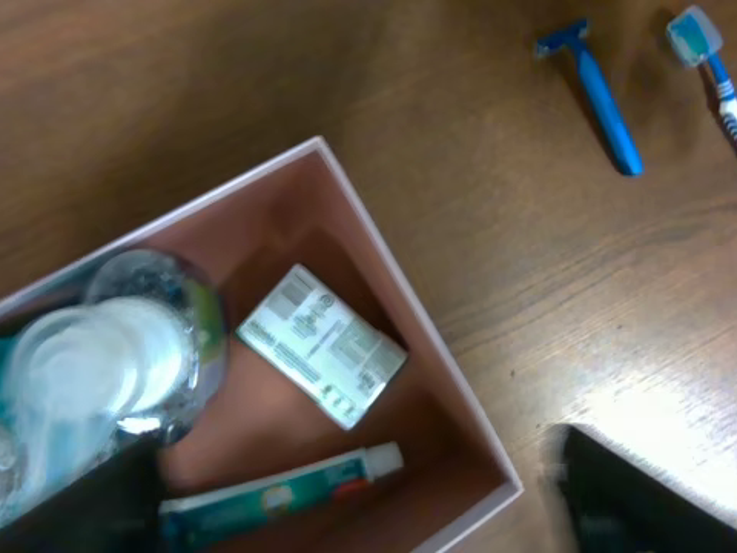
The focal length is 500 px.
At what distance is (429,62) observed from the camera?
1.100 feet

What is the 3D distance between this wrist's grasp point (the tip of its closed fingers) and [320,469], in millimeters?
218

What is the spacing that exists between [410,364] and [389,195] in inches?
4.30

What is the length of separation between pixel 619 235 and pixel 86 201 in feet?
1.14

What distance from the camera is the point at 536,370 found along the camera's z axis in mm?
331

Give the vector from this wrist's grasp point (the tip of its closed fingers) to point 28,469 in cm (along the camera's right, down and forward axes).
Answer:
(-9.5, 2.1, 4.4)

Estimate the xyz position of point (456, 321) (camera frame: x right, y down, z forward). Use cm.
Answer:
(5.7, 2.9, 32.5)

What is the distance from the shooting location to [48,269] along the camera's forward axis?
0.29 m

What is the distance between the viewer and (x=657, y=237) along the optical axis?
0.35m

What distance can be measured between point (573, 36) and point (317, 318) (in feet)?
0.85

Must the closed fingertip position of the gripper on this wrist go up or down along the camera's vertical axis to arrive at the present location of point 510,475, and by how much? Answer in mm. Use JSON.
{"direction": "down", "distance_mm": 58}

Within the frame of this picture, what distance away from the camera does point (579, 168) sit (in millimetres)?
347

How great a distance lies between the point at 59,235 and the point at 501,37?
0.31 meters

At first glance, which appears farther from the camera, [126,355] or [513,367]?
[513,367]

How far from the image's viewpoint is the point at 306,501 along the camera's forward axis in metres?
0.29

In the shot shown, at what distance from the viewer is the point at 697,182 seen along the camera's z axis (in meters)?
0.36

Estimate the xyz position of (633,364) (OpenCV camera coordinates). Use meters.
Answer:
(0.182, 0.061, 0.342)

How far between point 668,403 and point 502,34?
281 mm

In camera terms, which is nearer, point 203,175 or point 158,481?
point 158,481

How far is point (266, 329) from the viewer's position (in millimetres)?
280

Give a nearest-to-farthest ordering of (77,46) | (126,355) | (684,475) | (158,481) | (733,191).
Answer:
(158,481) < (126,355) < (77,46) < (684,475) < (733,191)

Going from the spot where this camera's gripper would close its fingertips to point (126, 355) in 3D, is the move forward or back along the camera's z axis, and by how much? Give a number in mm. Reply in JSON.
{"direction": "forward", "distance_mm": 60}

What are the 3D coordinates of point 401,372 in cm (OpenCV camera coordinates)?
(2.1, 6.0, 31.5)

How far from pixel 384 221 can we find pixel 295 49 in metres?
0.13

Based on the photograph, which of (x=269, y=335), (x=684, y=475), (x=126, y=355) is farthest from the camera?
(x=684, y=475)

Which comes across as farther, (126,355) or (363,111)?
(363,111)

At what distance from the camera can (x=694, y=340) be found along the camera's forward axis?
351 millimetres
